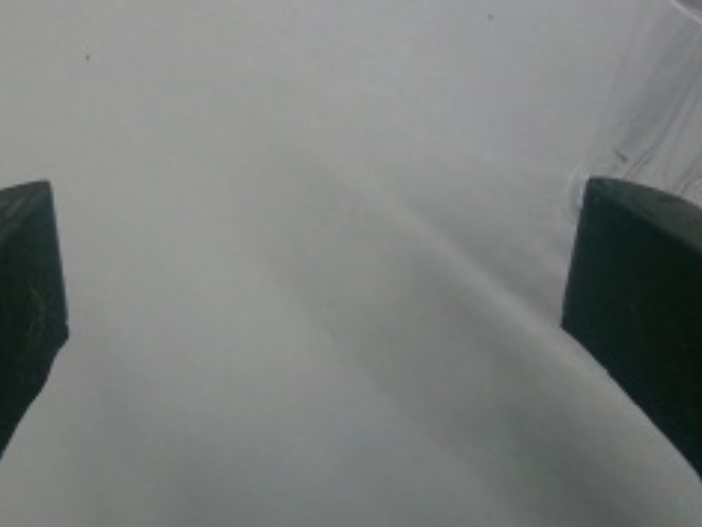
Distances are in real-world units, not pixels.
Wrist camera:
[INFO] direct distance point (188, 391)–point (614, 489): 8.7 cm
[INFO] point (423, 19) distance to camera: 16.3 cm
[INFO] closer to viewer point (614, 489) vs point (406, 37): Point (614, 489)
